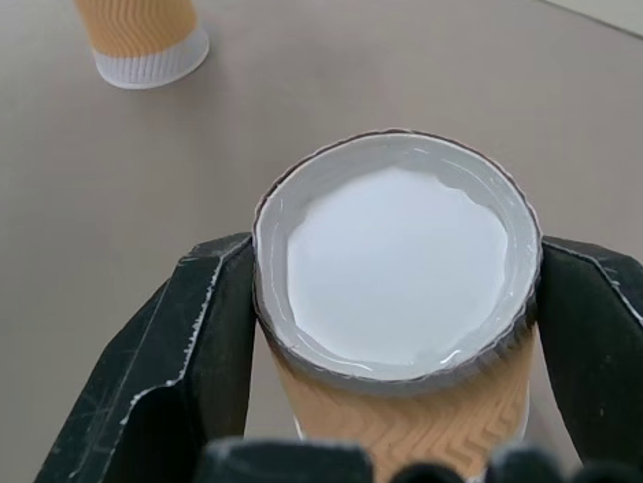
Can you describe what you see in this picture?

Two dark gripper fingers are on either side of a tan, ridged paper cup with a white inside, above a plain greyish-beige surface where another similar cup is partly visible at the top left.

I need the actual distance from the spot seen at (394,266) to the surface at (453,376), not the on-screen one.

My estimate is 22 mm.

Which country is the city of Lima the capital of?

Peru

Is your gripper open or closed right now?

It's partly open, with its two dark fingers held apart on either side of a cup.

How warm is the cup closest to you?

I can't tell its temperature from a photo.

